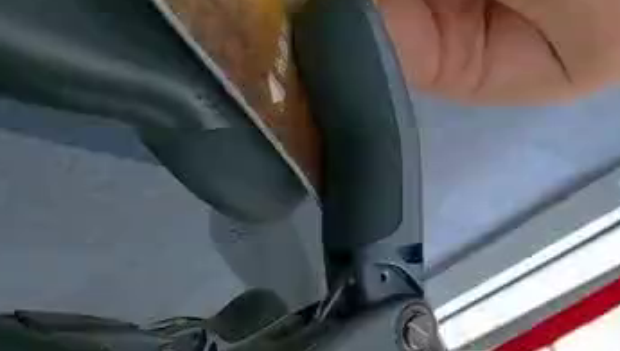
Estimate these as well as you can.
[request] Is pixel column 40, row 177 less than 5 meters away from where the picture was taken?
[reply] yes
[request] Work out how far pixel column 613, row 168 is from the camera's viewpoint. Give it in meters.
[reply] 3.343
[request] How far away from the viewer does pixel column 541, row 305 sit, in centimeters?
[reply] 387.3
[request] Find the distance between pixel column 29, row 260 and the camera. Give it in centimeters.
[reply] 240.8
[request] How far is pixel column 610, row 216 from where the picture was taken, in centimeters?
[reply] 332.4
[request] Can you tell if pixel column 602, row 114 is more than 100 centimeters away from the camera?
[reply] yes
